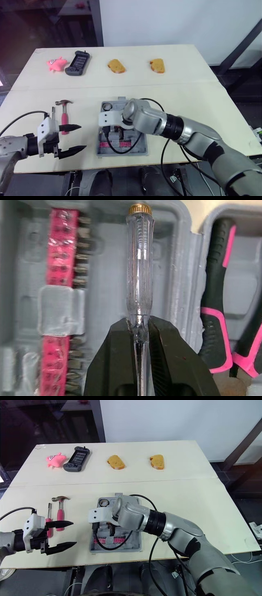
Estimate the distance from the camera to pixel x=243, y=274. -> Seen from the camera, pixel x=243, y=274 lies at a depth of 5.4in.
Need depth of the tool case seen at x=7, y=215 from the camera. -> The estimated depth of the tool case seen at x=7, y=215 from the camera is 4.6in.
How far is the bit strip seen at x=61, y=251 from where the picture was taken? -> The photo places the bit strip seen at x=61, y=251 at a depth of 4.8in.
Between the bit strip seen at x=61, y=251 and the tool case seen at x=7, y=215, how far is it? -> The distance from the tool case seen at x=7, y=215 to the bit strip seen at x=61, y=251 is 1.5in.
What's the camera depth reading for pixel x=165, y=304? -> Pixel x=165, y=304 sits 5.2in from the camera.
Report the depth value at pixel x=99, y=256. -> The estimated depth of pixel x=99, y=256 from the camera is 5.3in.
